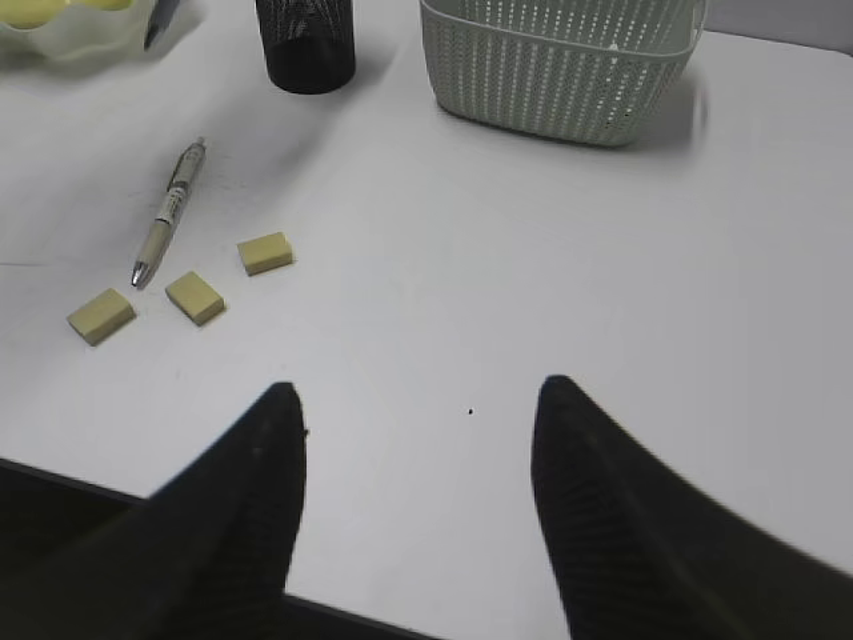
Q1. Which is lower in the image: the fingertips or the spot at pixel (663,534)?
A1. In the image, the spot at pixel (663,534) appears lower than the fingertips.

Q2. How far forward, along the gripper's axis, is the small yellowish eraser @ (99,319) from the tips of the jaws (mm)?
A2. 249mm or so.

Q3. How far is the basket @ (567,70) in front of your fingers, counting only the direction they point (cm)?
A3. About 37.5cm along the axis.

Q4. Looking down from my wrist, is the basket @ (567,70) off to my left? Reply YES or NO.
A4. NO

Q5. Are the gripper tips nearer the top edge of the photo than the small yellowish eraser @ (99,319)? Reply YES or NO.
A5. NO.

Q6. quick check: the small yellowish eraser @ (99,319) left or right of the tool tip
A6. Easy: left.

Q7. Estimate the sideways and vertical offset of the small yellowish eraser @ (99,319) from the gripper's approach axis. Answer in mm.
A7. Shift 184mm left and 98mm down.

